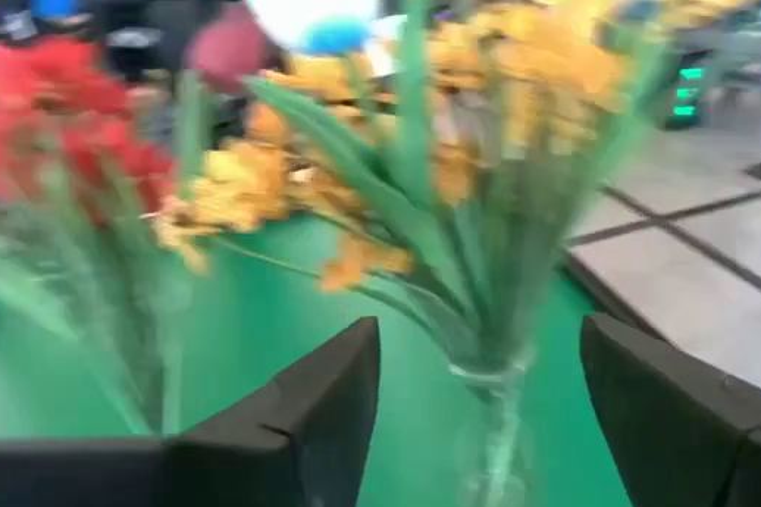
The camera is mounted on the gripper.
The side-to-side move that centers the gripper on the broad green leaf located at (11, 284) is 209 millimeters to the left.
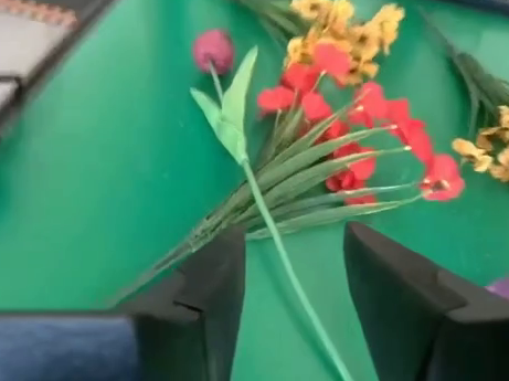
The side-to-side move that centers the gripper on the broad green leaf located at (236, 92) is 26 millimeters to the left.
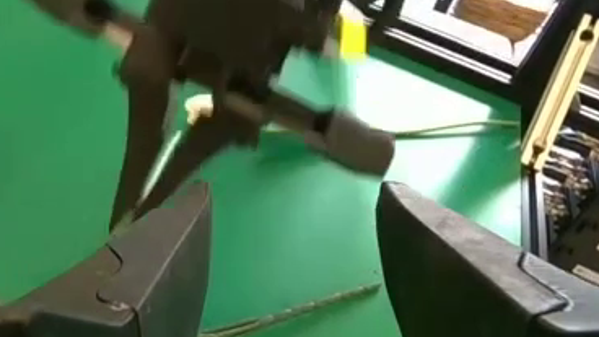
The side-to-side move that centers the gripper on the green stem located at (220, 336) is 16 millimeters to the left.
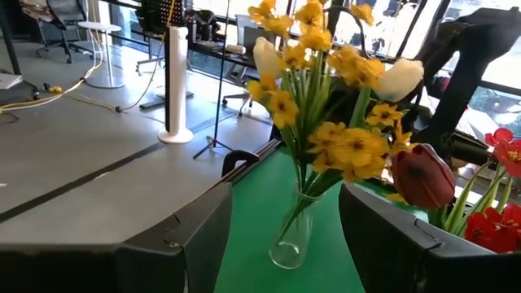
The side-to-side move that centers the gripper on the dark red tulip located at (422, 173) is 94 millimeters to the right.
